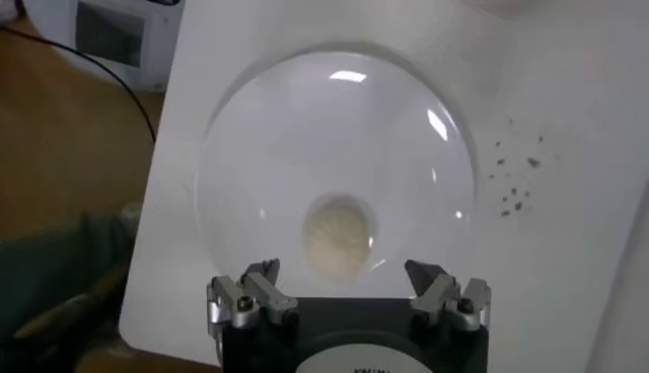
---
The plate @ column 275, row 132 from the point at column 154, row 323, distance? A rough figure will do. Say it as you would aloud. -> Two hundred seventy-six millimetres
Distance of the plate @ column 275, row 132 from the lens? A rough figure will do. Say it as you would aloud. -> Three hundred seventy-seven millimetres
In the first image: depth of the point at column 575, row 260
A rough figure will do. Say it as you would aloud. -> Four hundred twenty-one millimetres
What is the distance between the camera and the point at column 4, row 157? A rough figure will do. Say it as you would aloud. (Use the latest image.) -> One thousand ninety-nine millimetres
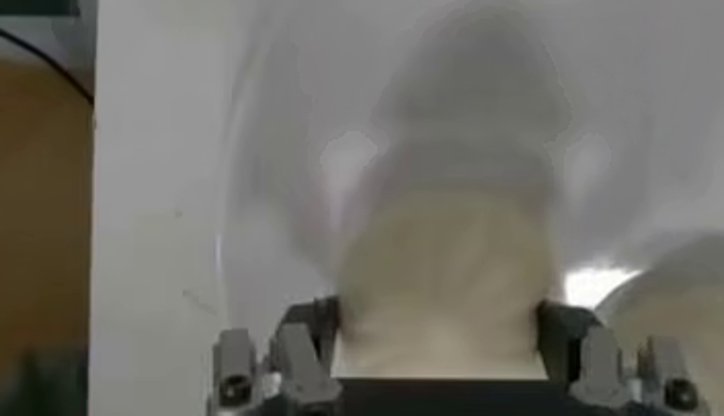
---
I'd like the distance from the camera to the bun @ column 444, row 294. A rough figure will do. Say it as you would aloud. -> Two hundred thirty millimetres
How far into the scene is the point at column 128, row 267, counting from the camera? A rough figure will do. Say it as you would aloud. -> Two hundred sixty-six millimetres
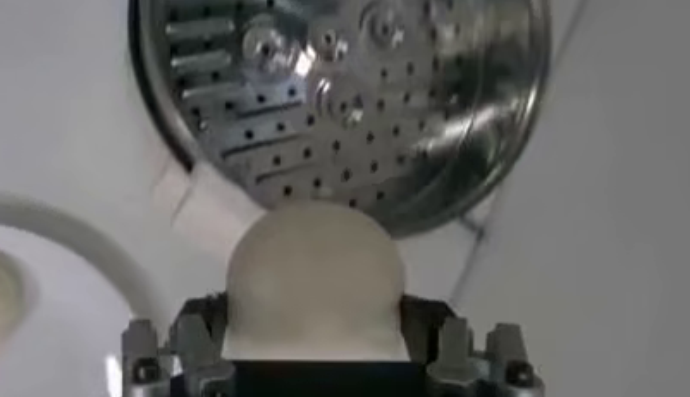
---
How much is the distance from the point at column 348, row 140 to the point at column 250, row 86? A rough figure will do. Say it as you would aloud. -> Eighty-eight millimetres
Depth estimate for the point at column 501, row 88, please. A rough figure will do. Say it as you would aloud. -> Four hundred forty-eight millimetres
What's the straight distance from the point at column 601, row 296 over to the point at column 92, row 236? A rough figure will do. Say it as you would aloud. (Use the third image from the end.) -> One thousand one hundred fifty-nine millimetres
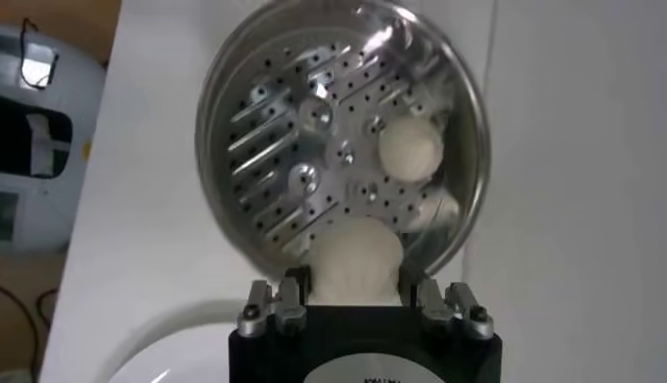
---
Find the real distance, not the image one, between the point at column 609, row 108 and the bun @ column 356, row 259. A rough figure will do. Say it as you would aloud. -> Seven hundred fifty-six millimetres
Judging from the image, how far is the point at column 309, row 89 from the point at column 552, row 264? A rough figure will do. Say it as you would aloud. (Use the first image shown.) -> Three hundred seventy-two millimetres
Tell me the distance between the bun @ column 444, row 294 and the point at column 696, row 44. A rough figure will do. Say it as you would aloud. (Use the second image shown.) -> One hundred twenty-three millimetres
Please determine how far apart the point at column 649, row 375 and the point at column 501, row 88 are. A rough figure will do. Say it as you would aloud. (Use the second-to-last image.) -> Two hundred thirty-three millimetres
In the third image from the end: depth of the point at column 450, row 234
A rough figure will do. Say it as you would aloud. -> Two hundred thirty-four millimetres
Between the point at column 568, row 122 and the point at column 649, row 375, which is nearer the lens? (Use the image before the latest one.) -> The point at column 649, row 375
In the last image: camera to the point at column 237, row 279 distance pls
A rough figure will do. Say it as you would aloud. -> Four hundred ninety-three millimetres
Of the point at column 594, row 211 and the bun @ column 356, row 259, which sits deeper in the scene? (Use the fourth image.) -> The point at column 594, row 211
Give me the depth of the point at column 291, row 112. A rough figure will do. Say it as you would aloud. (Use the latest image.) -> Three hundred seventy-seven millimetres
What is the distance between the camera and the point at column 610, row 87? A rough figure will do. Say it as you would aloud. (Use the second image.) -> Two hundred twenty-seven millimetres
